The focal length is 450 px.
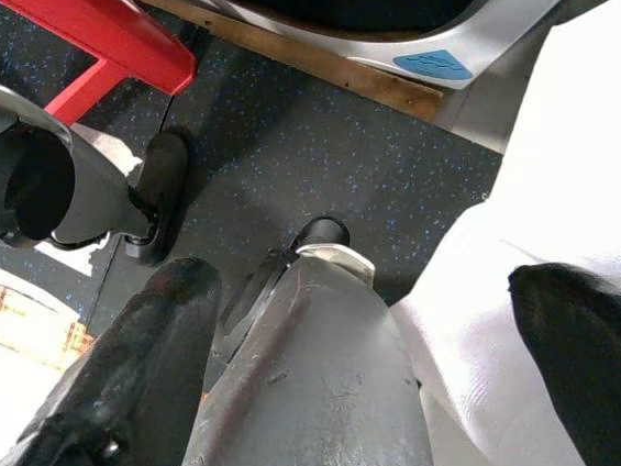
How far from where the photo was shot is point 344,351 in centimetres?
13.6

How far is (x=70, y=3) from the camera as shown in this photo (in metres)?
0.390

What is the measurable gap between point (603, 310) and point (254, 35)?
2.101ft

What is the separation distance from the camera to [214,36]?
60.3 cm

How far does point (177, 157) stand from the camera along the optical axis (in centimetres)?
60.0

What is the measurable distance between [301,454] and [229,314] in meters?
0.148

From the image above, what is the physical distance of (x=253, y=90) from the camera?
0.600 meters

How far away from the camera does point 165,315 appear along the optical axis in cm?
7.0

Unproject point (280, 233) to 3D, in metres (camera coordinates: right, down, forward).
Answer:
(-0.041, 0.001, 0.610)

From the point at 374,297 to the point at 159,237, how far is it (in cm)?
45.9

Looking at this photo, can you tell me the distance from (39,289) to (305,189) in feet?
1.441

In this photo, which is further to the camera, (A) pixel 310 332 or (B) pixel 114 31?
(B) pixel 114 31

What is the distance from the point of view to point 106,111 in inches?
24.56

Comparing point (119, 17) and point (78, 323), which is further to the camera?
point (78, 323)

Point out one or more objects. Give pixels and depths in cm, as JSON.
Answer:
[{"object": "speckled floor", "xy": [305, 137], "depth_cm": 59.8}]

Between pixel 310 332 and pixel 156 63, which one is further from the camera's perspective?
pixel 156 63

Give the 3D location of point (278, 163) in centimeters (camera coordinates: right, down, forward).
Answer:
(-4.4, -9.5, 60.3)

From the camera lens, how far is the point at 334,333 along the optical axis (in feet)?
0.475
